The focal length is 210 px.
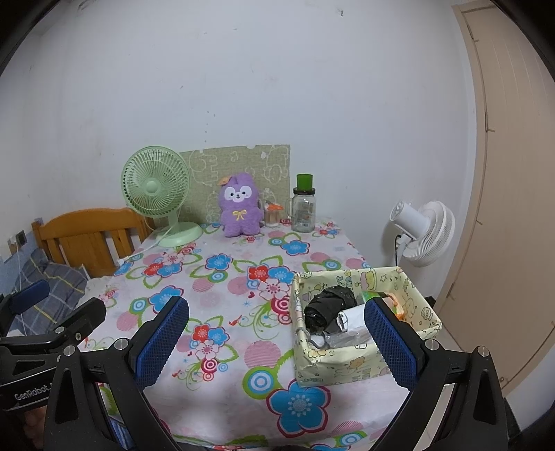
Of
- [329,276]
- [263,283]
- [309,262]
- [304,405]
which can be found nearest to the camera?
[304,405]

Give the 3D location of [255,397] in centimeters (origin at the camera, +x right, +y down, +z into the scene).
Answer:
(-2.8, 21.8, 23.3)

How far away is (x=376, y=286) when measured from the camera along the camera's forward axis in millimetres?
342

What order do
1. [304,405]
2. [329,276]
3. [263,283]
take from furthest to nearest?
[263,283]
[329,276]
[304,405]

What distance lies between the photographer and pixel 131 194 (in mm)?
513

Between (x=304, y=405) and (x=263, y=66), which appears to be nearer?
(x=304, y=405)

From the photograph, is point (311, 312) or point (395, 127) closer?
point (311, 312)

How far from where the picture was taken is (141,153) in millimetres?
469

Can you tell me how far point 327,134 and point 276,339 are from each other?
2.278ft

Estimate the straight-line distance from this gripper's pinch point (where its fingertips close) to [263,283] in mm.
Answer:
348

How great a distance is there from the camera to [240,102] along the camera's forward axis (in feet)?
2.078

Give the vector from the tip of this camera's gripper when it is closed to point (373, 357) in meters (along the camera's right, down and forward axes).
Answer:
(0.111, 0.101, 0.071)

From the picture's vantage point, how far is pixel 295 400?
0.746 ft

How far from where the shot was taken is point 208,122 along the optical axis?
2.142ft

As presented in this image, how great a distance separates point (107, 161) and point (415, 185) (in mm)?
1362

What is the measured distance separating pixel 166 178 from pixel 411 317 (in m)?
0.637

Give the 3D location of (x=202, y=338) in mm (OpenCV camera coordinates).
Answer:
(-127, 175, 330)

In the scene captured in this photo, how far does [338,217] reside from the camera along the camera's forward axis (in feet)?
2.798

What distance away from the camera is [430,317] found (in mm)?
227

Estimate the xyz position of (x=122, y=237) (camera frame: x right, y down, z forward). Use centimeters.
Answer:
(-66.6, -0.2, 75.8)

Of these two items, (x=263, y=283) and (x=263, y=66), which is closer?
(x=263, y=283)

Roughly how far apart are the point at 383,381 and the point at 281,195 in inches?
27.08

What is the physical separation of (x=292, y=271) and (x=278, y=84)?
2.080 ft

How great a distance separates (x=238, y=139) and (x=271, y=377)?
0.710 m

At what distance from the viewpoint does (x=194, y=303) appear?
0.410 meters

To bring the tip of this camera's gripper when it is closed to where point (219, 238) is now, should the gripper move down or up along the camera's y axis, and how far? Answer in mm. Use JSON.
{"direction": "up", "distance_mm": 34}

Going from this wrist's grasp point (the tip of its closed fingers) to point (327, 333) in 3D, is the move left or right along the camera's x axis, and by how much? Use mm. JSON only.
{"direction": "right", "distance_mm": 70}
